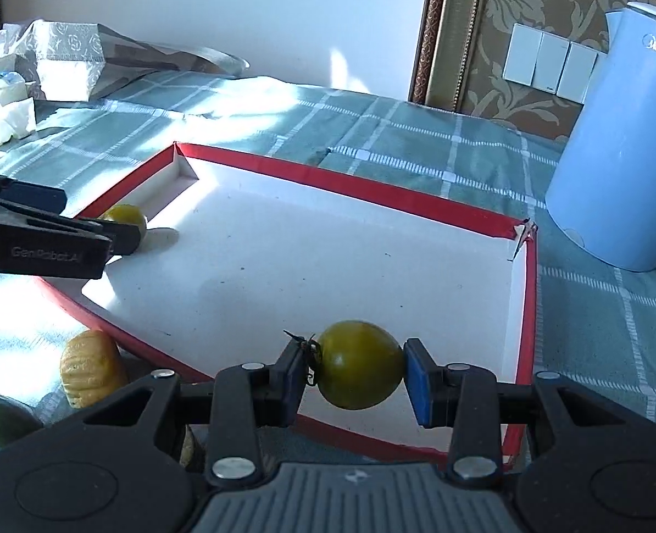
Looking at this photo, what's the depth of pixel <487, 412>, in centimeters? 7.3cm.
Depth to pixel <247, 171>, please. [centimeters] 34.0cm.
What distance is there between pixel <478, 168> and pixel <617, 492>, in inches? 16.1in.
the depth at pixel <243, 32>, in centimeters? 66.3cm.
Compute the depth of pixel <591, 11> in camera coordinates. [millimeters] 408mm.
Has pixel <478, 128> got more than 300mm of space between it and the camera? Yep.
